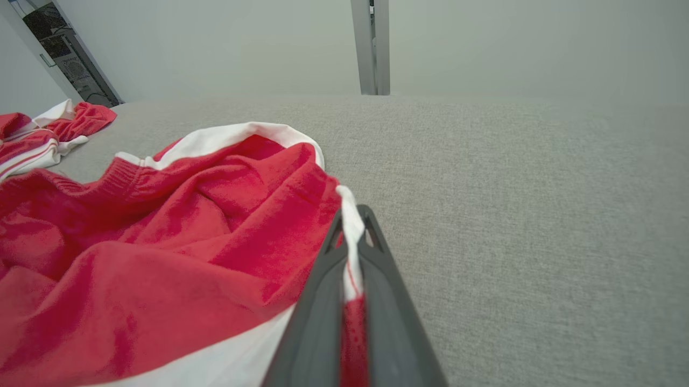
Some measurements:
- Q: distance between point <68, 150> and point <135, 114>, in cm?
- 11.1 cm
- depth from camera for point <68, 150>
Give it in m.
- 0.362 m
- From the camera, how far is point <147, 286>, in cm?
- 12.2 cm
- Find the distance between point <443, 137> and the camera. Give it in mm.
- 259 mm
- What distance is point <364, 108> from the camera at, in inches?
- 13.2 in
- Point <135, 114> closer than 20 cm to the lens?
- no
